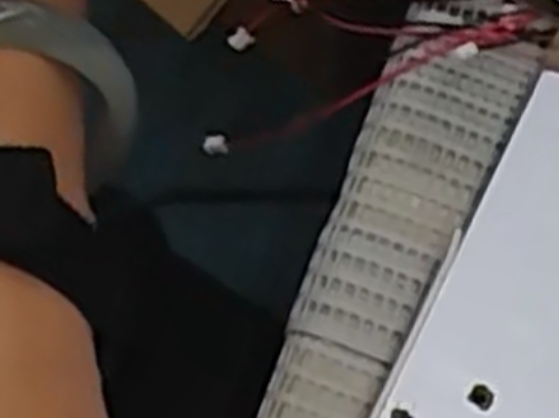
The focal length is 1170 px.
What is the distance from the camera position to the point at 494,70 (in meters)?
0.341

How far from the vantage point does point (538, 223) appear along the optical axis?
0.304 metres

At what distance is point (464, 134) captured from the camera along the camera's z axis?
338 mm

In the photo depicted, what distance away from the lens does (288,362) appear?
1.056ft

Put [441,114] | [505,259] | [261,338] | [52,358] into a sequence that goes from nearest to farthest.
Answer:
[52,358] → [505,259] → [441,114] → [261,338]

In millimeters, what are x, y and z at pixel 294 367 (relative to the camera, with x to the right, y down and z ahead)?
(4, 43, 320)

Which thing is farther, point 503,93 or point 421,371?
point 503,93

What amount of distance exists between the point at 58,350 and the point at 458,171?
0.481 feet

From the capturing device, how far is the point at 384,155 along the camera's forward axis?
33.7cm

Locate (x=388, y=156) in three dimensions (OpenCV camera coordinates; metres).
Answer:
(0.031, -0.015, 0.337)

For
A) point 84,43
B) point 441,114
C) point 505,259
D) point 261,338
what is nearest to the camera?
point 84,43

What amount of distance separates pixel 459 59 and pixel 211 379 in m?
0.286

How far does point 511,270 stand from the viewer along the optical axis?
0.989 feet

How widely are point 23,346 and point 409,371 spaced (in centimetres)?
11.0

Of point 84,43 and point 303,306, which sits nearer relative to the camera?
point 84,43

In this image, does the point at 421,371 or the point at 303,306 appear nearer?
the point at 421,371

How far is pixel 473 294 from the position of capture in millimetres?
301

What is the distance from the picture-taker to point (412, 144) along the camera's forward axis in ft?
1.106

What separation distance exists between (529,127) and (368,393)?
0.083 metres

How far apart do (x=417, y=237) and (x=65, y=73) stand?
0.112 metres

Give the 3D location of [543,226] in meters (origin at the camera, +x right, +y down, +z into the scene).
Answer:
(0.068, 0.005, 0.304)

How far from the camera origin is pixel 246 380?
1.888 ft

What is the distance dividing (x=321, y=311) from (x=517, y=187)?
0.207ft
